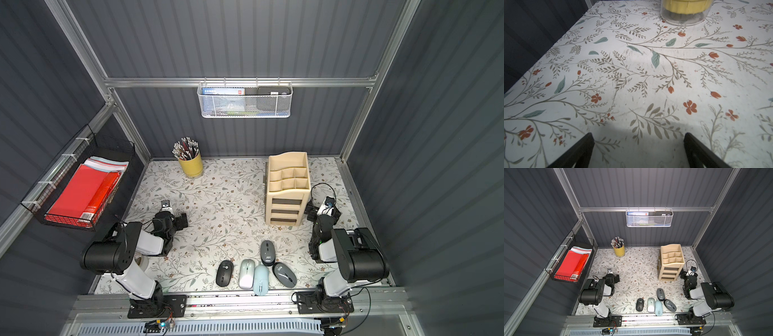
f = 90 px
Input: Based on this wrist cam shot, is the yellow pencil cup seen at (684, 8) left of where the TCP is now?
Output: no
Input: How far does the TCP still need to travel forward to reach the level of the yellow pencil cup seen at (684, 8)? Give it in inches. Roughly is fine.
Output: roughly 6 in
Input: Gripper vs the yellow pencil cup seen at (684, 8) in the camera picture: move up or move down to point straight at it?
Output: up
